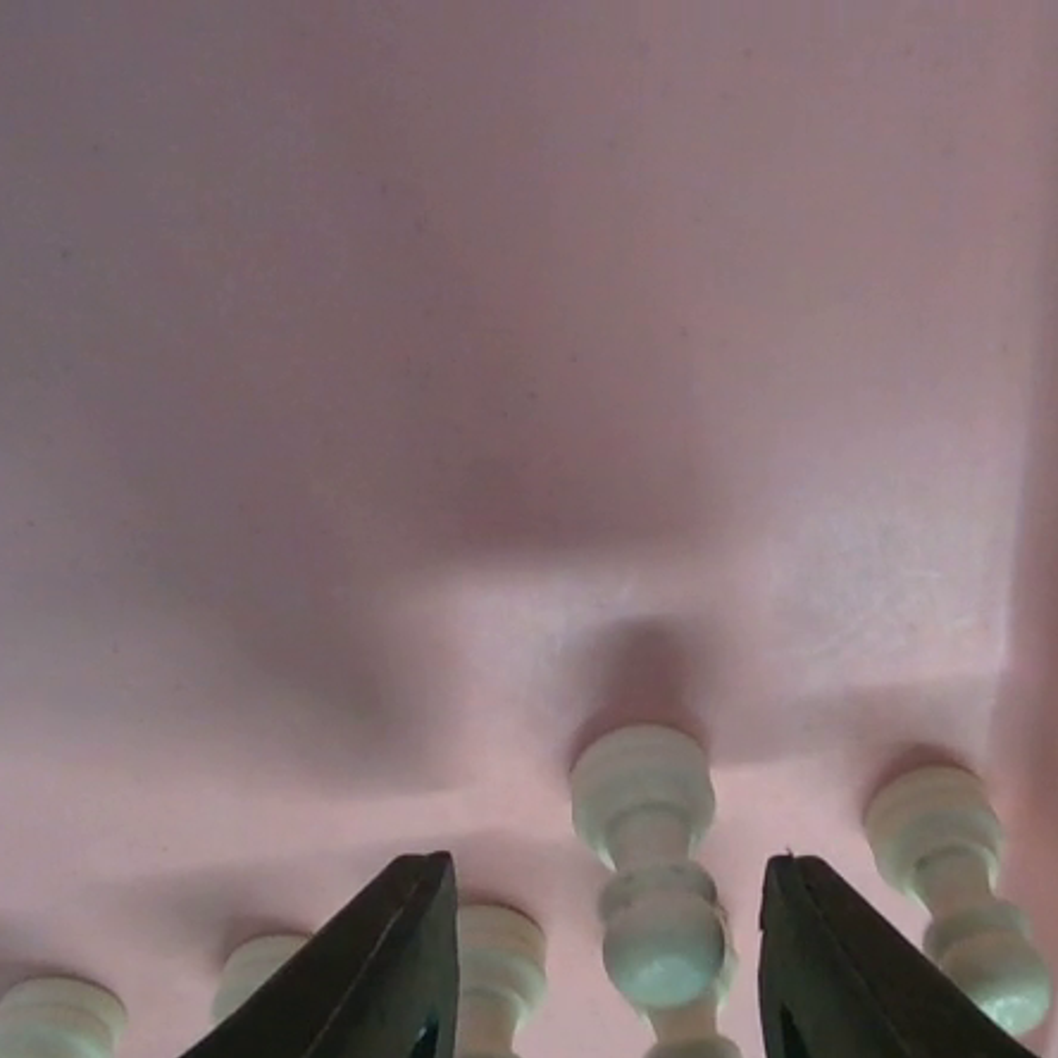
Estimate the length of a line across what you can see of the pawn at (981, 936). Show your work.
Real size ≈ 2.9 cm
Edges: (905, 774), (1026, 1031)
Apparent size = √((1026 - 905)² + (1031 - 774)²) = 284 px
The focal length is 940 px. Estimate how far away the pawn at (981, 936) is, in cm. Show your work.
Distance = focal length · real size / apparent size = 940 · 2.9 / 284 = 9.6 cm
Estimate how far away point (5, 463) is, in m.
0.083
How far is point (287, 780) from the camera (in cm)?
10.4
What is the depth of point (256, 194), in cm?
7.4
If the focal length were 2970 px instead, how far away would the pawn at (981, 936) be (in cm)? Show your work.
Distance = focal length · real size / apparent size = 2970 · 2.9 / 284 = 30.3 cm
